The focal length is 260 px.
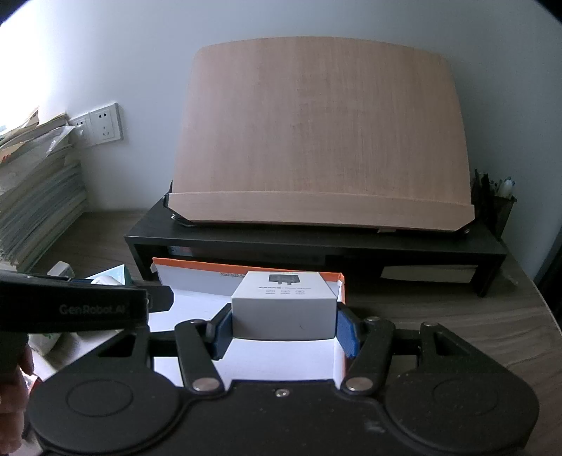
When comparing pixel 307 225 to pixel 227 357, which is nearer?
pixel 227 357

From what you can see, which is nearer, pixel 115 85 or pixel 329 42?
pixel 329 42

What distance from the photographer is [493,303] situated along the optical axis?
264mm

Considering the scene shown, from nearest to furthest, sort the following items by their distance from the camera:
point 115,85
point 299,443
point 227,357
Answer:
1. point 299,443
2. point 227,357
3. point 115,85

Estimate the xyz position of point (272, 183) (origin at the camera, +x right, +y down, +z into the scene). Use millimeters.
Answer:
(-12, -69, 293)

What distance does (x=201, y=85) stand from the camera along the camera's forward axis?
0.987 ft

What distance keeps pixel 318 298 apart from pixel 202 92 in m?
0.320

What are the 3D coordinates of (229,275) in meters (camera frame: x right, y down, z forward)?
(-0.060, 0.034, 0.285)

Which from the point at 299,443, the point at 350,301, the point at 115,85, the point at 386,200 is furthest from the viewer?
the point at 115,85

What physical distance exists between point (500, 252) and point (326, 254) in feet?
0.724

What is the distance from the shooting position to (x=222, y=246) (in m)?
0.273

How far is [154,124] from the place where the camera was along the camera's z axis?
410mm

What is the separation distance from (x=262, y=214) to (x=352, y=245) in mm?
100

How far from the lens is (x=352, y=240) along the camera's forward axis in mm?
265

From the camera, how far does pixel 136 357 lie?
63 mm

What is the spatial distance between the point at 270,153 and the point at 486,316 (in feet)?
1.114

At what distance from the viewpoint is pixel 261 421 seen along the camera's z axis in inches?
1.76

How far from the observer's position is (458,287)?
0.295 metres

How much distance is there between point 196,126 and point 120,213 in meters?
0.336

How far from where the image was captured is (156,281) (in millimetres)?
327

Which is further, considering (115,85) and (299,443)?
(115,85)

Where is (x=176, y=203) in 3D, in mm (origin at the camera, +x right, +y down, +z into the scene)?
(-127, -49, 291)

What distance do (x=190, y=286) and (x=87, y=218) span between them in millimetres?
423
